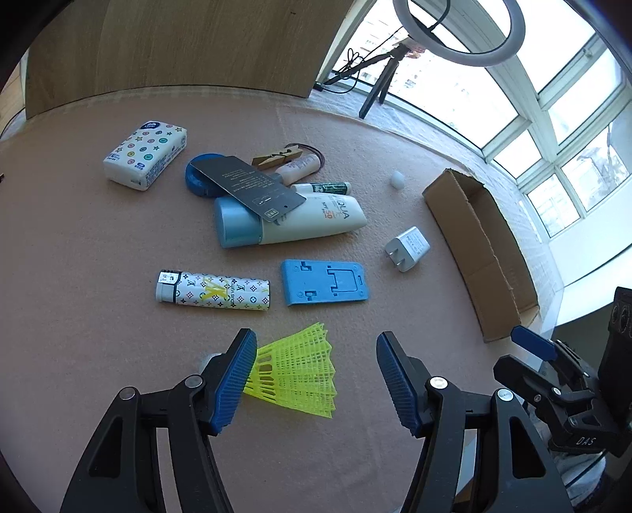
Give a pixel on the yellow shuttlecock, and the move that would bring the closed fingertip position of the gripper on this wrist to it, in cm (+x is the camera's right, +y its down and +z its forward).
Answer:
(300,375), offset (-1.0, 2.6, 0.0)

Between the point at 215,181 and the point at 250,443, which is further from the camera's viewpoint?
the point at 215,181

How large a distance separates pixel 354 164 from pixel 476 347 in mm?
297

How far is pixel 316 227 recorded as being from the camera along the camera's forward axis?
0.200 meters

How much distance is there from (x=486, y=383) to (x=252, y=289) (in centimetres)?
31.4

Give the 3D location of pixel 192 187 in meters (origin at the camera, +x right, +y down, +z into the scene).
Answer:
(-0.107, -0.071, 0.182)

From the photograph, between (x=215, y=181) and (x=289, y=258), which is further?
(x=289, y=258)

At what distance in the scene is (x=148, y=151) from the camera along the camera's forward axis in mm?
153

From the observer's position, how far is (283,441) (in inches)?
5.35

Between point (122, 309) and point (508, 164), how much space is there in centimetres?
166.1

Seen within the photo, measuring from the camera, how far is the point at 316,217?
0.199m

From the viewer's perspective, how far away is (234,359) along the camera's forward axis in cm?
8.7

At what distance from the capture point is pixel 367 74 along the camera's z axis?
1.540 feet

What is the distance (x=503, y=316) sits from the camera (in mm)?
243

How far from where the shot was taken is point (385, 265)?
0.245 metres

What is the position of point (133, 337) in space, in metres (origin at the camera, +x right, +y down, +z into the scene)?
(-0.123, 0.046, 0.124)

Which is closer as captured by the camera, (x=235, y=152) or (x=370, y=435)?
(x=370, y=435)

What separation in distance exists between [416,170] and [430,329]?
0.293 meters
